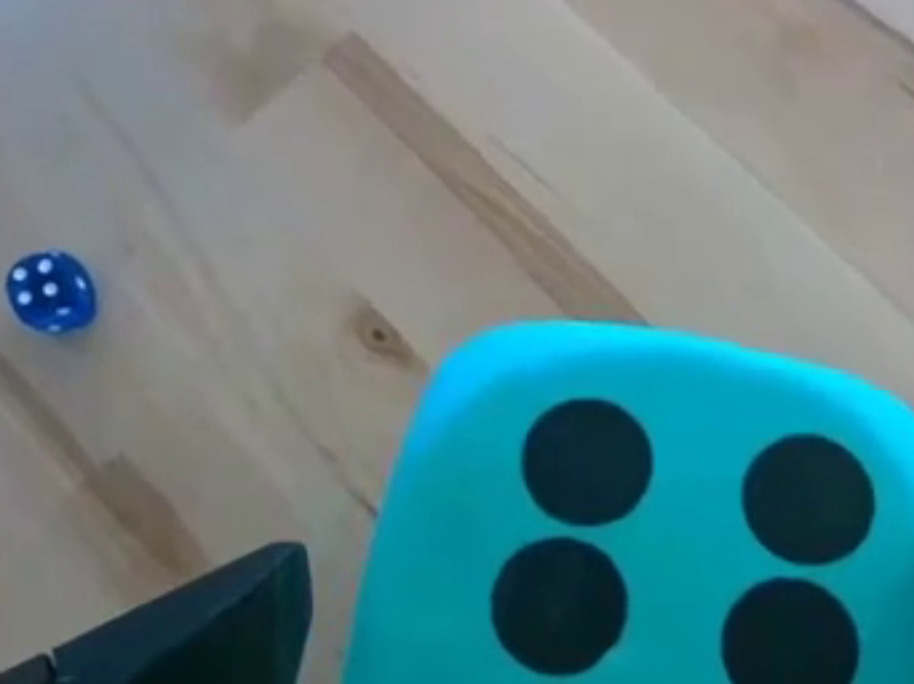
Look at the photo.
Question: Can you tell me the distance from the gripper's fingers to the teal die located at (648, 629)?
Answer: About 0.6cm straight-line.

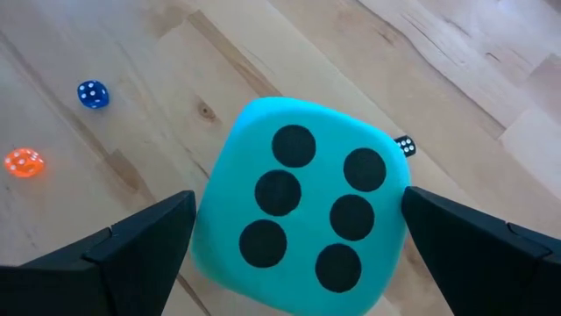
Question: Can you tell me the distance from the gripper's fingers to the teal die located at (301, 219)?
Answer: About 0.7cm straight-line.

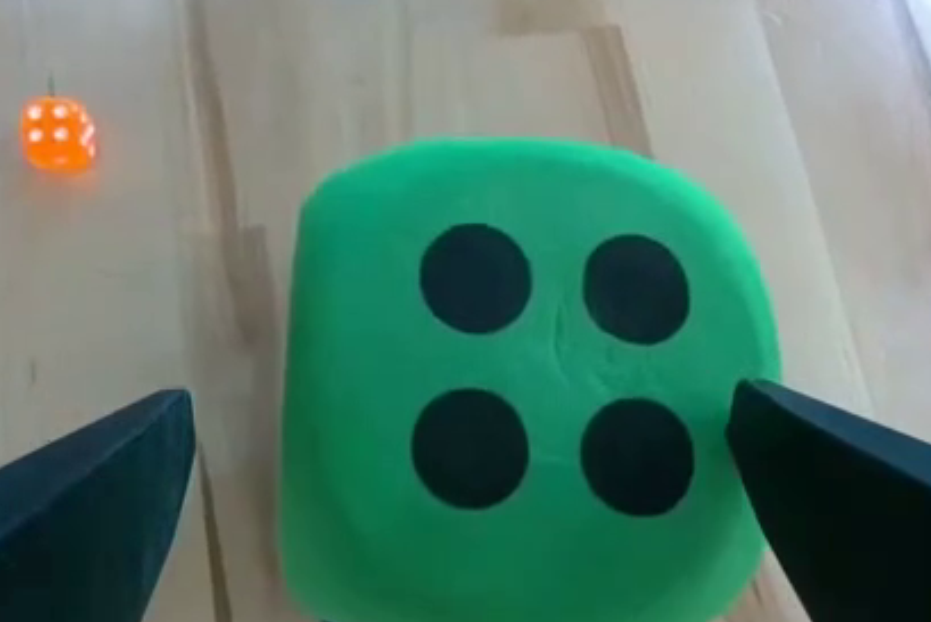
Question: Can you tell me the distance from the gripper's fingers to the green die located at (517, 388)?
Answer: About 0.8cm straight-line.

